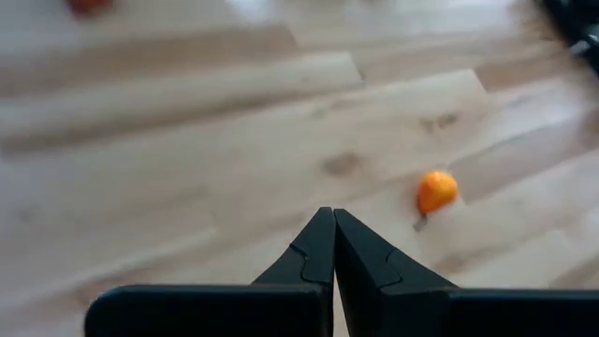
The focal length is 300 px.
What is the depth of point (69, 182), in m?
0.197
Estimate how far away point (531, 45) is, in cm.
39.0
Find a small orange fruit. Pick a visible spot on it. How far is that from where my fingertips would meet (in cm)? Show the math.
Where the fingertips would meet: pixel (329, 224), depth ≈ 11.0 cm
Small orange fruit: pixel (437, 188), depth ≈ 24.1 cm
Forward = object depth - fingertip depth = 24.1 - 11.0 = 13.1 cm
Right of the fingertips ≈ 9.8 cm
Down from the fingertips ≈ -0.5 cm
Straight-line distance = sqrt(forward^2 + right^2 + down^2) = sqrt(13.1^2 + 9.8^2 + (-0.5)^2) = 16.4 cm
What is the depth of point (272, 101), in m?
0.258
